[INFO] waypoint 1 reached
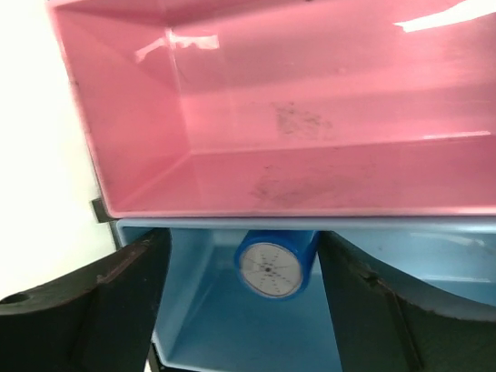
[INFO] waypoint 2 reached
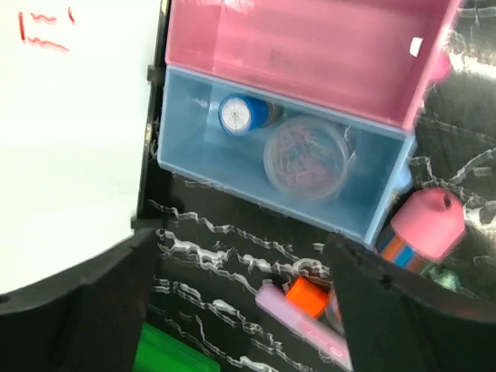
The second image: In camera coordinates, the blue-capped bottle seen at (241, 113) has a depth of 24.1 cm.
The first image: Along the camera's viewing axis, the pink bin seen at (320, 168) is 14.1 cm out.
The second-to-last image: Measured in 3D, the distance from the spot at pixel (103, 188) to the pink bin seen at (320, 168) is 8.3 cm.
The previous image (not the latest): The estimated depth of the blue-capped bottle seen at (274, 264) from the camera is 11.9 cm.
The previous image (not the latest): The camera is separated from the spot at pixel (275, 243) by 11.6 cm.
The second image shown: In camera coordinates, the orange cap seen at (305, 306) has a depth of 32.7 cm.
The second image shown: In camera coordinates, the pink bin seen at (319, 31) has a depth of 26.8 cm.
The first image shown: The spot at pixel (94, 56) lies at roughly 12.4 cm from the camera.
